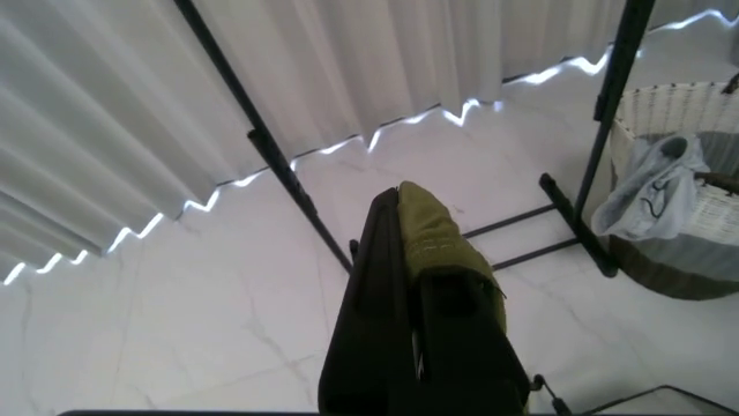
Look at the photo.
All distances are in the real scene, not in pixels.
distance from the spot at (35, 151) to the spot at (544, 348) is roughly 1.76 meters
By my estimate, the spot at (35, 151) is 1.28 meters from the camera.
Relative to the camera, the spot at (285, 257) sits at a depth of 1.43 meters.
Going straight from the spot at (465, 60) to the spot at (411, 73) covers 0.21 meters.
